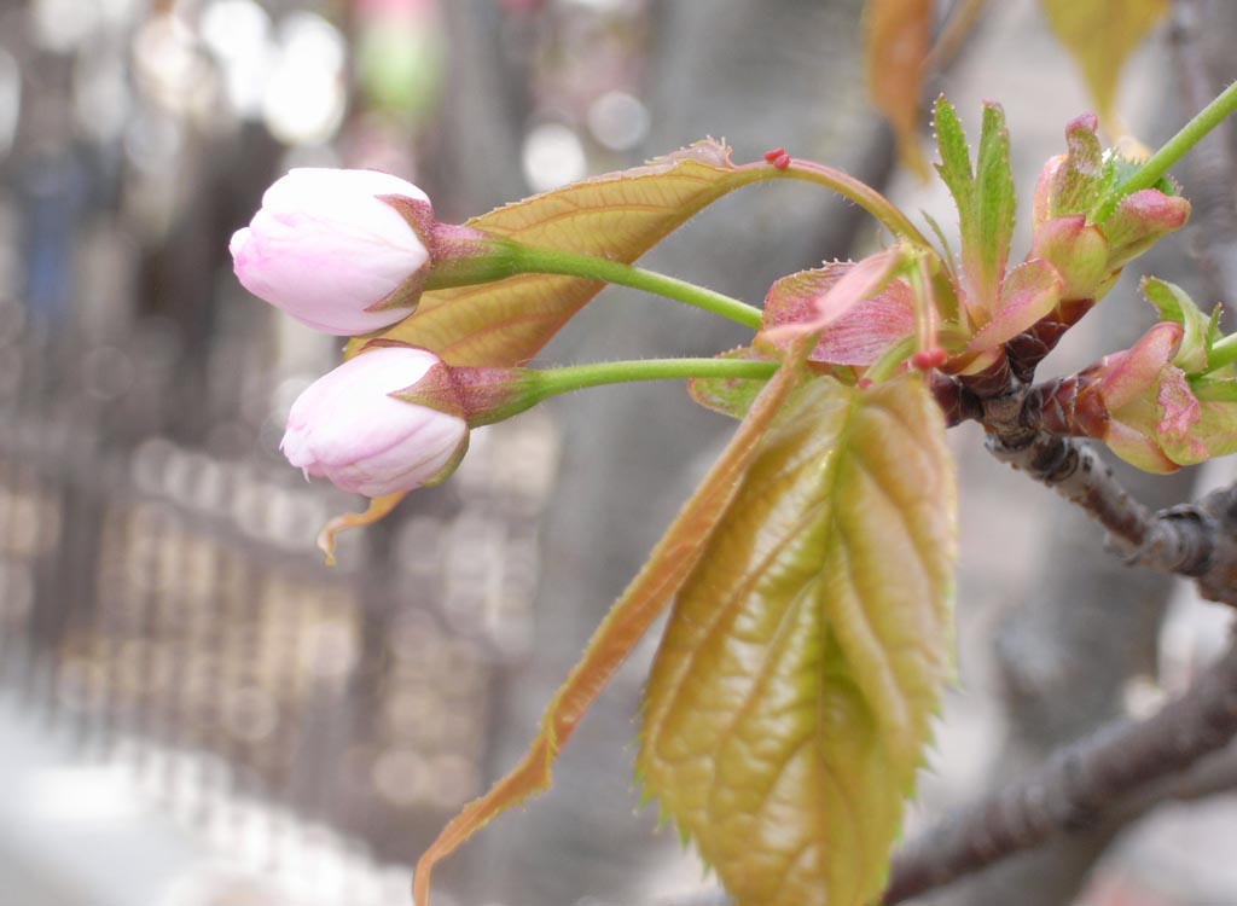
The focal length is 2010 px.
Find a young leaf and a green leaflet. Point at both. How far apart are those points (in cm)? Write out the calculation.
Young leaf: pixel (568, 228), depth ≈ 15.0 cm
Green leaflet: pixel (980, 202), depth ≈ 14.4 cm
Difference across the image ≈ 3.0 cm
Depth difference = 15.0 − 14.4 = 0.6 cm
Total distance = √(difference across the image² + depth difference²) = √(3.0² + 0.6²) = 3.1 cm
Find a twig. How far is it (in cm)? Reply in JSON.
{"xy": [1131, 517], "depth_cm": 15.7}
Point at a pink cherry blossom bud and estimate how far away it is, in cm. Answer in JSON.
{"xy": [334, 249], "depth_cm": 14.1}
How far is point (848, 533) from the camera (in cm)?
13.9
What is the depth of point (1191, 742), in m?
0.20
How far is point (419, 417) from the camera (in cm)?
14.3
